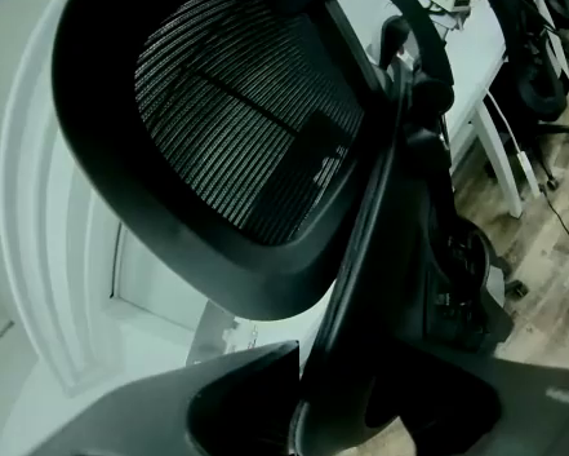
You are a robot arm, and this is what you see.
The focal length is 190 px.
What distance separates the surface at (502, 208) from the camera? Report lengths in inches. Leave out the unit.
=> 24.5
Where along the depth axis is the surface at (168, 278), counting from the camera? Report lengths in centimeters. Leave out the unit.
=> 135.8
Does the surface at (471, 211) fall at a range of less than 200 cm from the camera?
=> yes
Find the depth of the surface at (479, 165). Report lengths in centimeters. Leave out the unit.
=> 83.7
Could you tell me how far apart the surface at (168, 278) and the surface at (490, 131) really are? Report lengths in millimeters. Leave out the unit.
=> 1923
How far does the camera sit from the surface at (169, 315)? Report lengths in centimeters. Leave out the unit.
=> 147.1
